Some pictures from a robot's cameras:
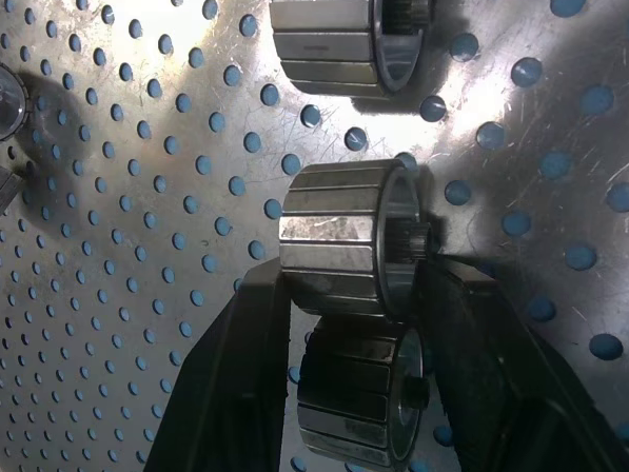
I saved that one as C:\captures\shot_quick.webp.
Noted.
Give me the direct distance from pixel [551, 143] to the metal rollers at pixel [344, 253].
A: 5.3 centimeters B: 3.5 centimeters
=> A
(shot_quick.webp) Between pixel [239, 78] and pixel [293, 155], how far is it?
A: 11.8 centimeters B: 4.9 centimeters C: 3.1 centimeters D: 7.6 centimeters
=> C
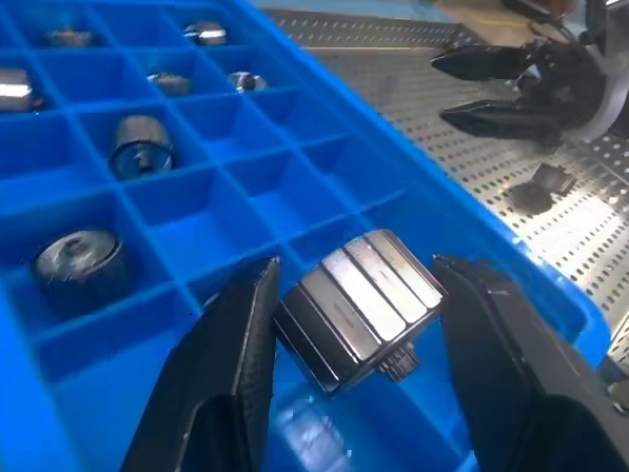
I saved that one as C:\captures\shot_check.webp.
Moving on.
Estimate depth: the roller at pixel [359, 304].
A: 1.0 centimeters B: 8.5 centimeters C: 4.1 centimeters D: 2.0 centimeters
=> B
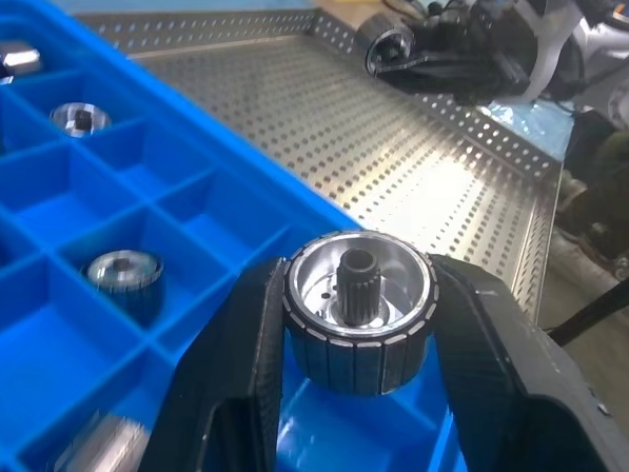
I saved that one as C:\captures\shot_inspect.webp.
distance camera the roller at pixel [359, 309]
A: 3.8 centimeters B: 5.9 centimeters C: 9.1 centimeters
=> C
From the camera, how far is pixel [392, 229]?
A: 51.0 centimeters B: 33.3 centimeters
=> B
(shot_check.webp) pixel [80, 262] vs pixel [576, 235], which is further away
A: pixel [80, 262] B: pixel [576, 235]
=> B
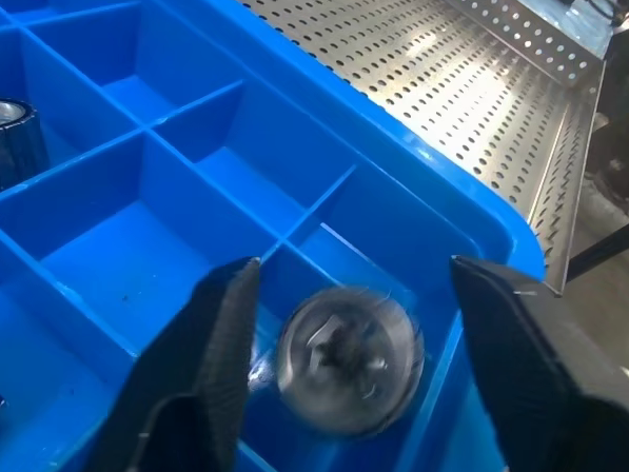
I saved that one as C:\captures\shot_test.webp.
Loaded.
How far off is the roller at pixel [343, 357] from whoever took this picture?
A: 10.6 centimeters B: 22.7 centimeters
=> A
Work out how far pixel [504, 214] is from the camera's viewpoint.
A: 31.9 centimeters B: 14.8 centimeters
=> B
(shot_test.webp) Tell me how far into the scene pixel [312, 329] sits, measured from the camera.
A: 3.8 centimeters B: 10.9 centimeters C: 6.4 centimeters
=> B
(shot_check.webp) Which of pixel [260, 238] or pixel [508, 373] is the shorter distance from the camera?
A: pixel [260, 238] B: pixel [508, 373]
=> B
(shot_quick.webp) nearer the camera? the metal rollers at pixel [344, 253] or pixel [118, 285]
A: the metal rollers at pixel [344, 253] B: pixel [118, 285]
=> A
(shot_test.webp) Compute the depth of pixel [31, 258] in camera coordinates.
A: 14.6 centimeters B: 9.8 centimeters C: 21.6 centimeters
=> B
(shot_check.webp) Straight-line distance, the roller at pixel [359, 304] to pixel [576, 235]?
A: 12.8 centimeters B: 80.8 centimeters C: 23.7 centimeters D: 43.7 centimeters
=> D
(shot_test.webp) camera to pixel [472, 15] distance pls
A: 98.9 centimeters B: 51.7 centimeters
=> B
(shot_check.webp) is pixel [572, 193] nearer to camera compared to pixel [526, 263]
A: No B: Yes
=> A
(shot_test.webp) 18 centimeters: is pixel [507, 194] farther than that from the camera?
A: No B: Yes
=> B
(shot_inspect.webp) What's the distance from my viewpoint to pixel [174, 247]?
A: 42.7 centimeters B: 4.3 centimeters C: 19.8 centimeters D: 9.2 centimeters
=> C
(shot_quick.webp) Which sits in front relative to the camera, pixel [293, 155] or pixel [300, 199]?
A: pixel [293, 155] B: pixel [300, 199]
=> B
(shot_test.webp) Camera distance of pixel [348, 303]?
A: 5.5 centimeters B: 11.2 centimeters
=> B
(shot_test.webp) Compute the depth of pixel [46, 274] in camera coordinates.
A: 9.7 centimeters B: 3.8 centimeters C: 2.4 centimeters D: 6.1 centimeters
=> A
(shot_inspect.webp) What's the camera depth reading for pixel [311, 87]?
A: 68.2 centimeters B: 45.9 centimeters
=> B
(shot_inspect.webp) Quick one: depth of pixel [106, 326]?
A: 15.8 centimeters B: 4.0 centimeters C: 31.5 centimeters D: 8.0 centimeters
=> A
